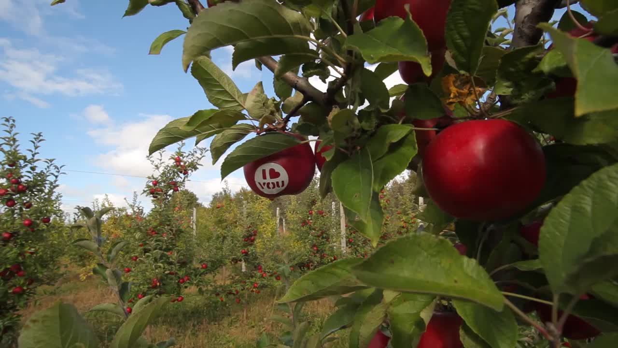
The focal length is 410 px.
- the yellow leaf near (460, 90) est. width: 1.3 inches.
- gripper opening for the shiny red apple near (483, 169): 3.3 inches.
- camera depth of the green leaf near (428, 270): 7.9 inches.
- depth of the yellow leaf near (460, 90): 12.4 inches.
